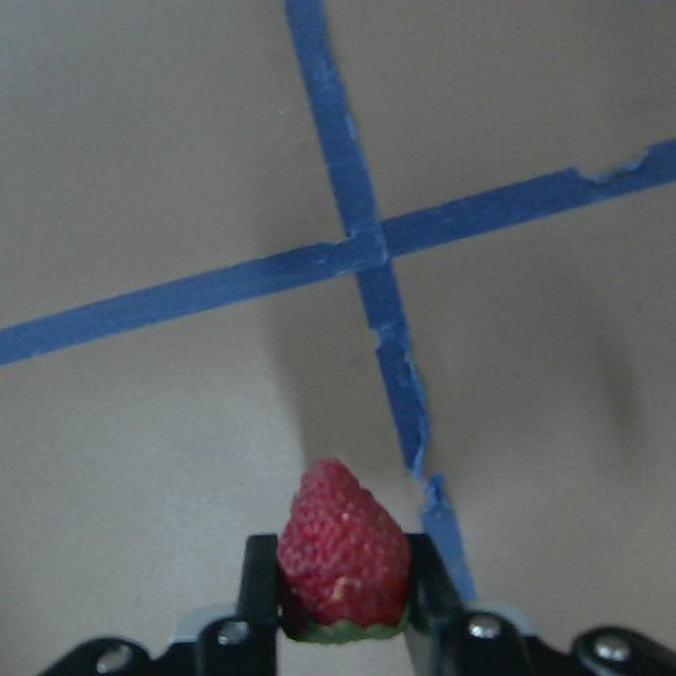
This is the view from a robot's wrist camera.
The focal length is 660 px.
**Question:** How wide is the red strawberry from the gripper's point of view?
**Answer:** 2.9 cm

**Question:** What's the depth of the red strawberry in this frame?
**Answer:** 13.6 cm

